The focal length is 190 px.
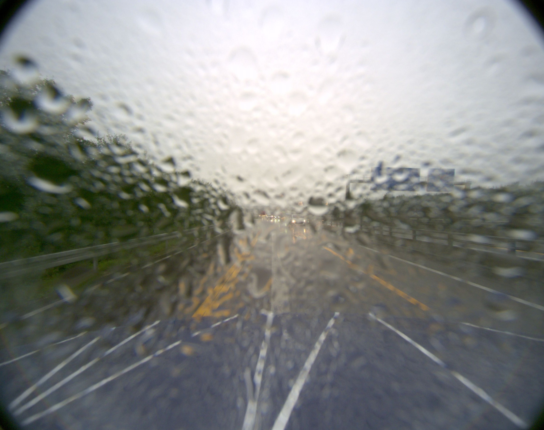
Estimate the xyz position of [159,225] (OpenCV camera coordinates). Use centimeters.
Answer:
(-916, 70, 1537)

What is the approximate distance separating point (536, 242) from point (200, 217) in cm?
2764

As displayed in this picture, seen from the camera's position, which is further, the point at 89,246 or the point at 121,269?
the point at 89,246

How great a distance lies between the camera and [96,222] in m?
9.47

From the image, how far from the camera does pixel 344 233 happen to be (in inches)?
574

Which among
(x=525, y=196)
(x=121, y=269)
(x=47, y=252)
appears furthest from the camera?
(x=525, y=196)

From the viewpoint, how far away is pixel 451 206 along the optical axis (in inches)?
1638

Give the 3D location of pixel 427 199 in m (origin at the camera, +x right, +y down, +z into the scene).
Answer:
(40.48, -4.51, 49.95)

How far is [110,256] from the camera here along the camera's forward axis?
234 inches

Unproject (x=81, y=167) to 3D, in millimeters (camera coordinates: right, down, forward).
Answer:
(-9487, -2433, 9448)

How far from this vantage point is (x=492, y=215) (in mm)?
32696

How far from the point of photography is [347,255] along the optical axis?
792 centimetres

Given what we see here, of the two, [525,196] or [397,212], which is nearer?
[525,196]

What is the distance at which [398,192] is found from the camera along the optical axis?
1383 inches

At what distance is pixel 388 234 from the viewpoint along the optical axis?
8.92 meters

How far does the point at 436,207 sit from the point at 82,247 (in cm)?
6084

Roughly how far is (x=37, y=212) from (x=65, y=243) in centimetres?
201

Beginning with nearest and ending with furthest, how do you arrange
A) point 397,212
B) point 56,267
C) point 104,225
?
point 56,267 → point 104,225 → point 397,212

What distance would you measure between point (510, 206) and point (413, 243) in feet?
129

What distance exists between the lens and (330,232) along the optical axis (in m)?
17.8

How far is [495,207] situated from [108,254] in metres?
50.2

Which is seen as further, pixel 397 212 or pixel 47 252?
pixel 397 212

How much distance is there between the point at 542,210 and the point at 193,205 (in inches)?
1845
